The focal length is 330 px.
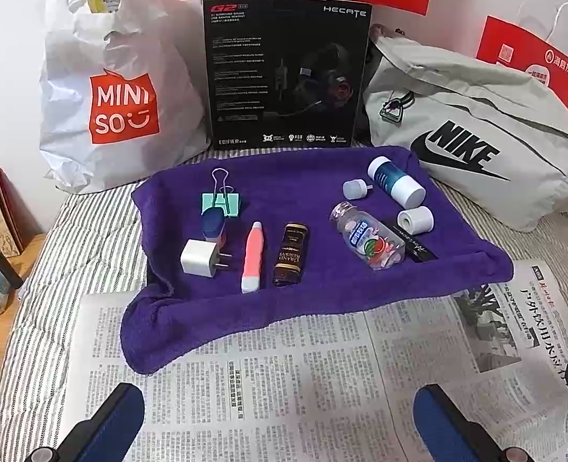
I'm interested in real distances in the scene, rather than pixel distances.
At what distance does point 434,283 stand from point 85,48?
424 mm

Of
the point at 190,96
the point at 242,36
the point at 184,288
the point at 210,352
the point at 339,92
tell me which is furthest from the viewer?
the point at 339,92

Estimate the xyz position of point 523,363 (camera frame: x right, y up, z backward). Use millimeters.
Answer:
(240, -117, -235)

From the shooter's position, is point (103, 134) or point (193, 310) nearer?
point (193, 310)

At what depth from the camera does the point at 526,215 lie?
35.9cm

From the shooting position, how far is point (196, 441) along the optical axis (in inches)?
7.50

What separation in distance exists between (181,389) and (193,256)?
0.117 meters

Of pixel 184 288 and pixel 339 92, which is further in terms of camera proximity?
pixel 339 92

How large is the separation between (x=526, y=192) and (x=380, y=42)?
276 millimetres

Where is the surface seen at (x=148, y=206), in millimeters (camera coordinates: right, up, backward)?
(-146, 30, -332)

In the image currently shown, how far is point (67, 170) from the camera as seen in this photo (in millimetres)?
375

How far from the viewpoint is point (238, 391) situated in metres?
0.224

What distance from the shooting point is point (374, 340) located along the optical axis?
0.258m

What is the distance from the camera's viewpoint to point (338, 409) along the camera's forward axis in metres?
0.214

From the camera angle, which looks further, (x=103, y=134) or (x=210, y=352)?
(x=103, y=134)

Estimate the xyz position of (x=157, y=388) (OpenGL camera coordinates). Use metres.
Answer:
(-0.101, -0.121, -0.220)

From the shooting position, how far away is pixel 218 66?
38.5 centimetres

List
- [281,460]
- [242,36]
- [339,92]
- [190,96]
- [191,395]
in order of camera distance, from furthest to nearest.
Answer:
[339,92], [190,96], [242,36], [191,395], [281,460]

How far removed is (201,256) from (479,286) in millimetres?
289

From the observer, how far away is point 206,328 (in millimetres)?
248

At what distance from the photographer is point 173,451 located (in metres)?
0.183

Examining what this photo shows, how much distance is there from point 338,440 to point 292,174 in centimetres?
31.0

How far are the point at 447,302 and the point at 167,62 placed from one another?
0.392 metres
